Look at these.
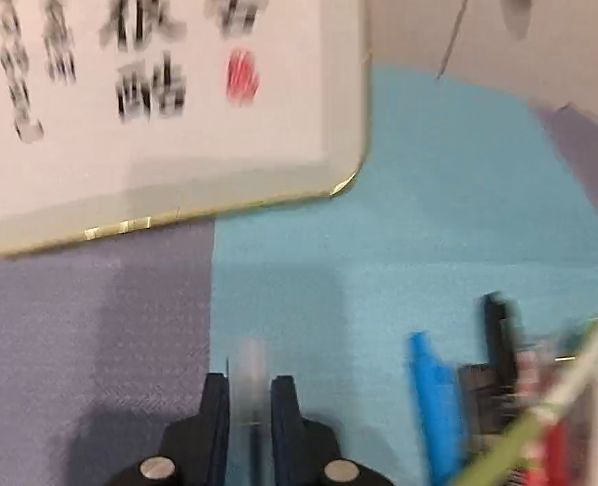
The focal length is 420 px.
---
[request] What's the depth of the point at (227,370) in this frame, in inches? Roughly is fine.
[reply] Somewhere near 5 inches.
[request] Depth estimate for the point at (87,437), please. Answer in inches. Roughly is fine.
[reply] The point at (87,437) sits about 4 inches away.
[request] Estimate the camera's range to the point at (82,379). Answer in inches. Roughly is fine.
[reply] Approximately 5 inches.
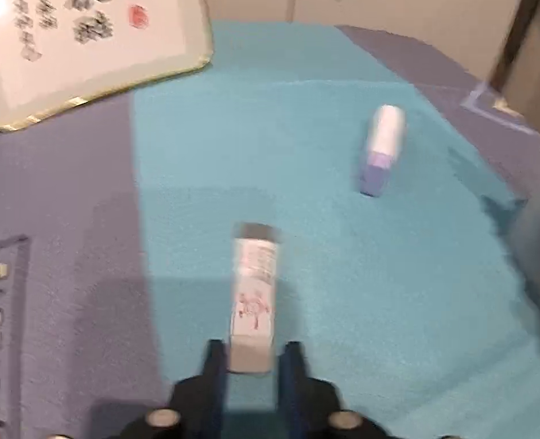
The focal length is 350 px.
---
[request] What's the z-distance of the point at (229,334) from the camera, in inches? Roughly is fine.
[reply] I'd estimate 5 inches.
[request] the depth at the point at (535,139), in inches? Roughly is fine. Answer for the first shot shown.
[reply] It's roughly 11 inches from the lens.
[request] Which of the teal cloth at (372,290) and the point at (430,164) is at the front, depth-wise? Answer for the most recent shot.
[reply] The teal cloth at (372,290) is nearer.
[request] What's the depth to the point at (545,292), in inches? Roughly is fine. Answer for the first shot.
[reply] That's 7 inches.
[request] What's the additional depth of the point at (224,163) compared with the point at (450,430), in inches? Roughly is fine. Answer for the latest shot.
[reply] Looks like 4 inches.
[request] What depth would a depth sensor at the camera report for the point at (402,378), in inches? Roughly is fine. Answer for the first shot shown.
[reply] 6 inches.
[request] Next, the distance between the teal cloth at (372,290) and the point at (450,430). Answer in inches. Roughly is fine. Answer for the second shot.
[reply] Approximately 3 inches.
